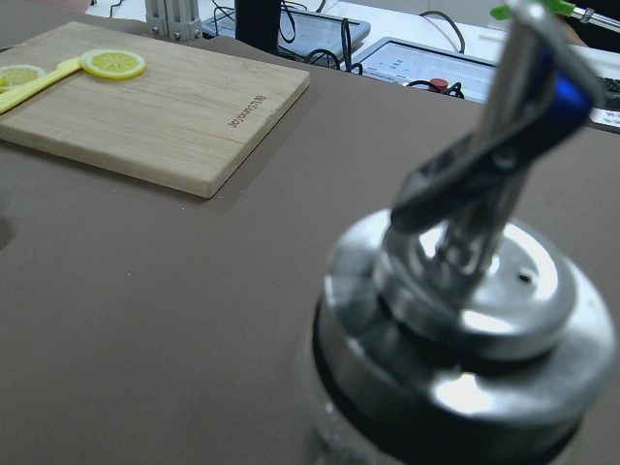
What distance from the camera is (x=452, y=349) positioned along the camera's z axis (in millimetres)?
133

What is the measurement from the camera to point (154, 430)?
0.719 feet

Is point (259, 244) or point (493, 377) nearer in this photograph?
point (493, 377)

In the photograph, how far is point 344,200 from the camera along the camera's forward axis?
1.207 ft

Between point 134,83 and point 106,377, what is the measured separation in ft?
1.08

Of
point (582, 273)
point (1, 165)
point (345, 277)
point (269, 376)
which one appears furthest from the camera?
point (1, 165)

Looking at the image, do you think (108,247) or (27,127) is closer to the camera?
(108,247)

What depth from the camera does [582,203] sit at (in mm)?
389

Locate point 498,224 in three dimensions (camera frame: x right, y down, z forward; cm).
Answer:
(5.4, -0.2, 13.0)

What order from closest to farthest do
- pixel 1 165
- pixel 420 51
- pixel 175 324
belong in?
pixel 175 324 → pixel 1 165 → pixel 420 51

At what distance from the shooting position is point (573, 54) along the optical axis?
10.0 centimetres

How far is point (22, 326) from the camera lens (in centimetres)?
25.7

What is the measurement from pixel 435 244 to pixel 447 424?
0.05m

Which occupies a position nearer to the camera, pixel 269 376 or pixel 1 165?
pixel 269 376

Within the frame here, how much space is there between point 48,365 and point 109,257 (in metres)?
0.08

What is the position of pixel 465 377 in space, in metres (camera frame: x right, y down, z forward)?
(0.046, 0.043, 0.133)

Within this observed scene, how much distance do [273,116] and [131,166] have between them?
0.15 m

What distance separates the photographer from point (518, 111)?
10.8 cm

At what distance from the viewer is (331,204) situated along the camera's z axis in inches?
14.26

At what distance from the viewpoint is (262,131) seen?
1.372 ft

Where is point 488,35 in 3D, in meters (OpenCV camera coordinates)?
(0.415, -0.458, 1.047)

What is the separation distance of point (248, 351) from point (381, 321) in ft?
0.43

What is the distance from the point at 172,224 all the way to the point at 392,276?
0.753ft
